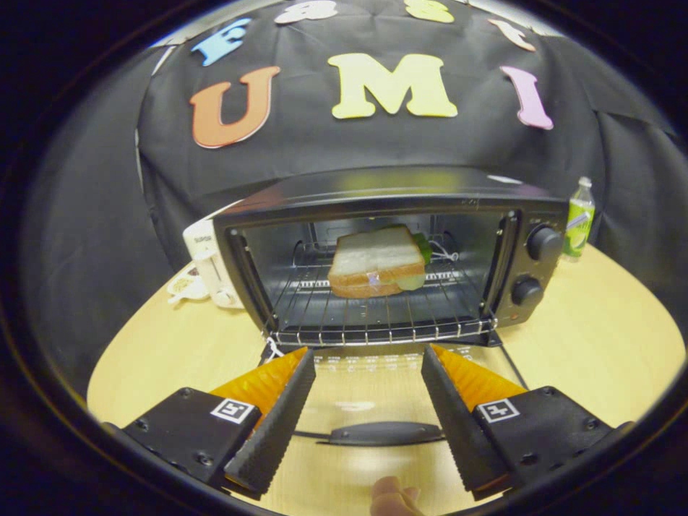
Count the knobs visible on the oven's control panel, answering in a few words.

two knobs

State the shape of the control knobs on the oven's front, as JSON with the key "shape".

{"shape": "round"}

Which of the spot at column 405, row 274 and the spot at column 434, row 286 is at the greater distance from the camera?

spot at column 434, row 286

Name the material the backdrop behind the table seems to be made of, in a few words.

black fabric

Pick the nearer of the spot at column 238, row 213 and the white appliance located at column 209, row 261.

spot at column 238, row 213

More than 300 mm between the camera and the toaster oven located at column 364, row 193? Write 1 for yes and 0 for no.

0

